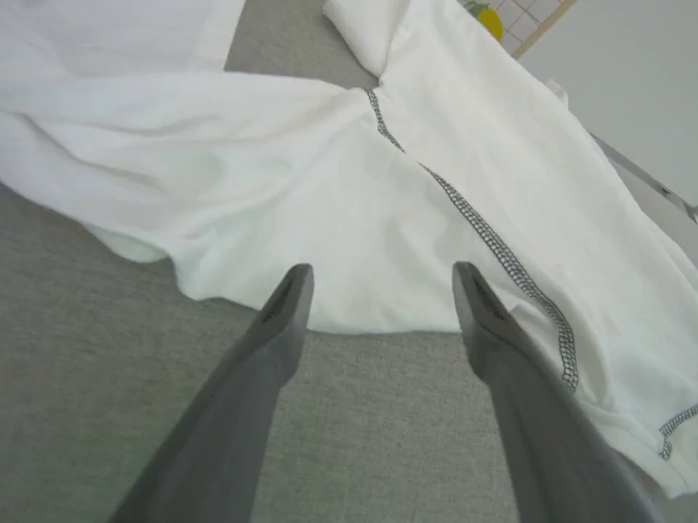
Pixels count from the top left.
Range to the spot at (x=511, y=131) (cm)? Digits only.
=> 26.6
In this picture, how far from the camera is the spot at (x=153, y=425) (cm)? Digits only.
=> 12.0
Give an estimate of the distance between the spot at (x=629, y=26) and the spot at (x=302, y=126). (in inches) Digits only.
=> 43.1
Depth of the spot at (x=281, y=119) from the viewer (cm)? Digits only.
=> 17.9
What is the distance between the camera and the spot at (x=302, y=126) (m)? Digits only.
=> 0.178
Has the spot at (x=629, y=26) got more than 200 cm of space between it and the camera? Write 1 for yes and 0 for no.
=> 0
